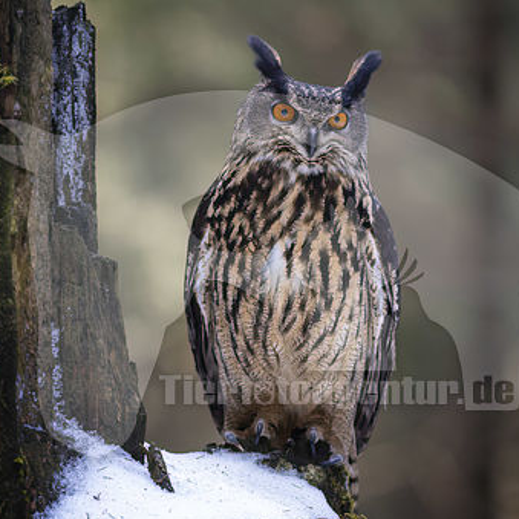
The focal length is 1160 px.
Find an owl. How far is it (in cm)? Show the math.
Position in the image: (296, 273)
Edges: (277, 55), (293, 456)
Size in pixels = √((293 − 277)² + (456 − 55)²) = 401 px
Physical size ≈ 54.0 cm
Distance = focal length × physical size ÷ size in pixels = 1160 × 54.0 ÷ 401 = 156.2 cm
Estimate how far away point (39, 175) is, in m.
1.179
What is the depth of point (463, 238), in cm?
214.7
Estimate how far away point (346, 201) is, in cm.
154.0
